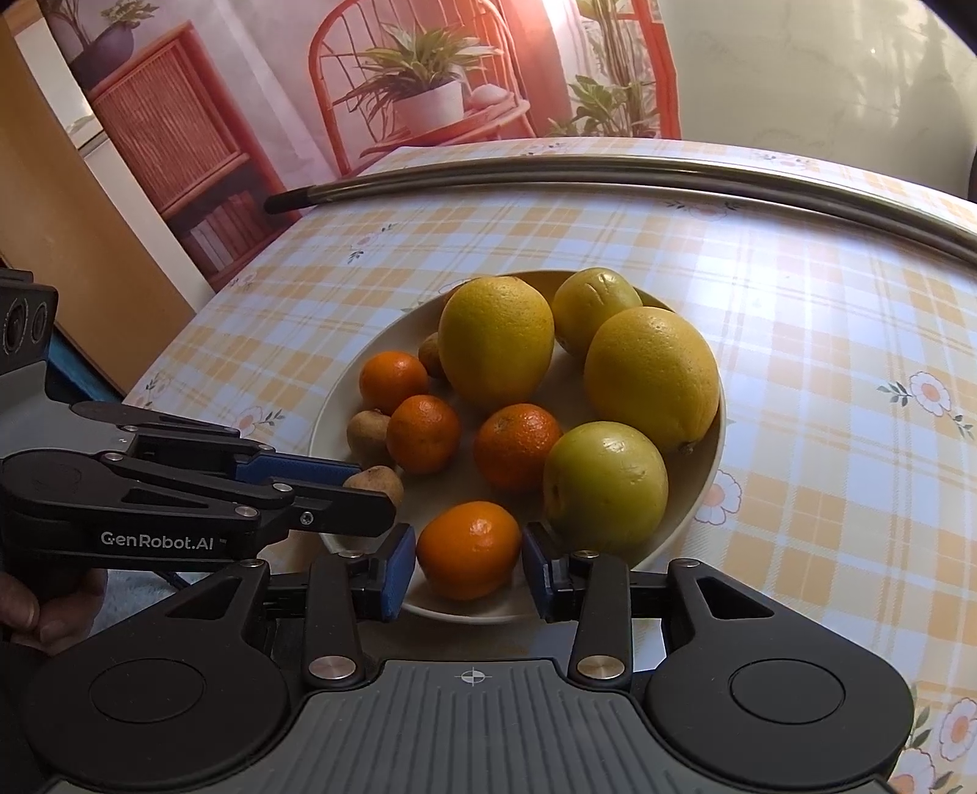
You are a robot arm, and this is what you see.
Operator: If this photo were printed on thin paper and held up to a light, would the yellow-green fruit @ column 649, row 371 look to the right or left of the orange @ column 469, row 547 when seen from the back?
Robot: left
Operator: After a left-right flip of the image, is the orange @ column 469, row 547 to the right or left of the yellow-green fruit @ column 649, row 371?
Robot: right
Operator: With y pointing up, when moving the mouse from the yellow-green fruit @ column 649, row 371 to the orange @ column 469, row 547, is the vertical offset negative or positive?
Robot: negative
